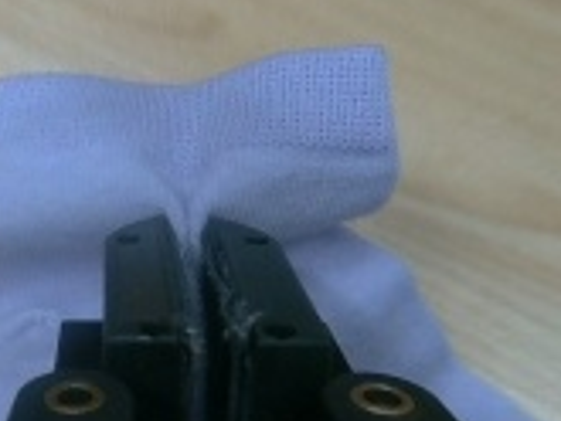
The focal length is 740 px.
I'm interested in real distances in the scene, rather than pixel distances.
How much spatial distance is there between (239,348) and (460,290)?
9.2 cm

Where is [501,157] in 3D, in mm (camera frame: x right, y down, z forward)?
(47, -11, 179)

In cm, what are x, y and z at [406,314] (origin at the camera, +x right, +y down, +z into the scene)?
(2.2, 1.9, 14.3)

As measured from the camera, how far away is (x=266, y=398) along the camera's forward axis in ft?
0.254

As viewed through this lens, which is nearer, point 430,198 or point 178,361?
point 178,361

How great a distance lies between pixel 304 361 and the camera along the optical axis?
78 mm

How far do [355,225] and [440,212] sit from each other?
1.9 cm

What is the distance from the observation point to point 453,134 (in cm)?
18.0

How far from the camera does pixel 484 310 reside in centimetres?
16.1

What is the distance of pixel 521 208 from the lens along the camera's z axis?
174 millimetres

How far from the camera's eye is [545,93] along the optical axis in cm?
18.9

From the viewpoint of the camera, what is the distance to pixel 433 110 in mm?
182

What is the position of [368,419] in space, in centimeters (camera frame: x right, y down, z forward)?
(0.8, 1.9, 7.1)

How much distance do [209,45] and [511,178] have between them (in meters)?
0.074

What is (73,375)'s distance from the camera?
7.2 centimetres

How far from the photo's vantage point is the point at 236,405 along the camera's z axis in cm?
7.9

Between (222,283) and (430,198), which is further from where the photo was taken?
(430,198)

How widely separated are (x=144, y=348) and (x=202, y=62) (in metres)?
0.115
